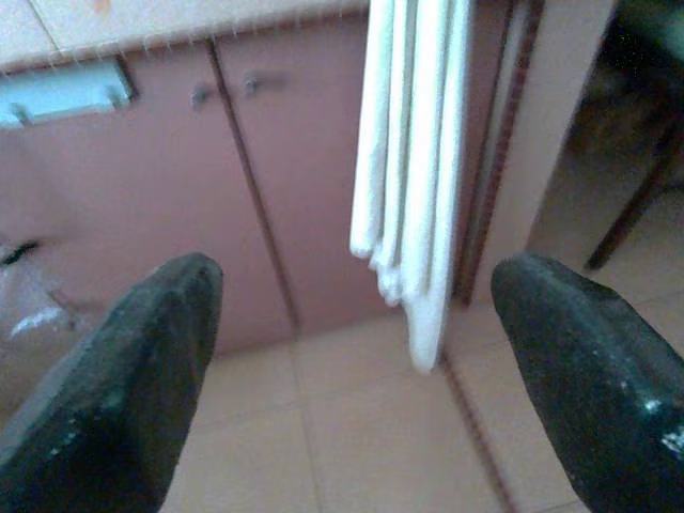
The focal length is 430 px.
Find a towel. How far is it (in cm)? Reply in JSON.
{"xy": [409, 160], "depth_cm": 48.0}
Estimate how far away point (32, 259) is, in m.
0.62
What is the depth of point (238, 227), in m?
0.67
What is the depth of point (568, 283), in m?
0.08
